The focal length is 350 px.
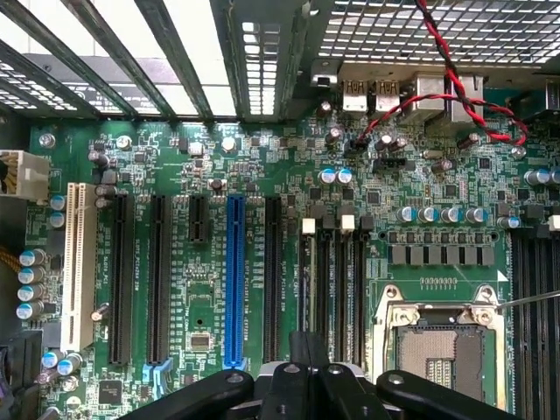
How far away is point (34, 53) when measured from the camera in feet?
0.411

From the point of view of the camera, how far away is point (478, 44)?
149 mm

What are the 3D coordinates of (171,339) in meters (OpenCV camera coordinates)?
(-0.059, 0.069, 0.189)

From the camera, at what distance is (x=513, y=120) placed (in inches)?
7.99

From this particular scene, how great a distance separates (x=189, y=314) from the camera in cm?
19.0

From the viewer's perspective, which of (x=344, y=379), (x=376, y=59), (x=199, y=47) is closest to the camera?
(x=344, y=379)

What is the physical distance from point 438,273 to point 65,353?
21.2 cm

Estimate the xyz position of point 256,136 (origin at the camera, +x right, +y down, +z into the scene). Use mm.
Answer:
(-13, -45, 197)

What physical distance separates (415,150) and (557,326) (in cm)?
12.9

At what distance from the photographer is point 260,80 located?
0.468 ft

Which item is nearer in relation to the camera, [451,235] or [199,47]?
[199,47]

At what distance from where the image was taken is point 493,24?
0.440 ft

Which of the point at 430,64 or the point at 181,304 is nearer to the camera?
the point at 430,64

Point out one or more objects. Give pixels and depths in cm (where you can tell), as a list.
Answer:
- red-black twisted wire [459,97]
- open CPU socket [442,350]: 19.3 cm
- ram [304,280]: 19.3 cm

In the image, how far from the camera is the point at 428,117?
18.6 cm

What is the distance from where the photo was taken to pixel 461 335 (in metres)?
0.194

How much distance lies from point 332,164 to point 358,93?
41mm

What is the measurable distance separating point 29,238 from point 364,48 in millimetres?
199
